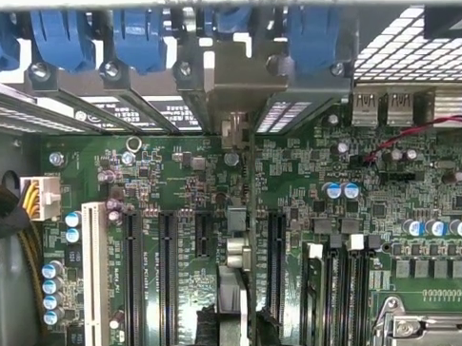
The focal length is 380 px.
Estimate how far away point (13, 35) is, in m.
0.096
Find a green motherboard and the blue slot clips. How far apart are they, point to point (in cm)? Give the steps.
Green motherboard: at (408, 192), depth ≈ 20.8 cm
Blue slot clips: at (140, 33), depth ≈ 8.7 cm
Offset in the image plane ≈ 12.9 cm
Depth offset = 20.8 - 8.7 = 12.1 cm
Distance = √(offset in the image plane² + depth offset²) = √(12.9² + 12.1²) = 17.7 cm
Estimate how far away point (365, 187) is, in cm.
20.9
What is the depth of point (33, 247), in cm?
21.2
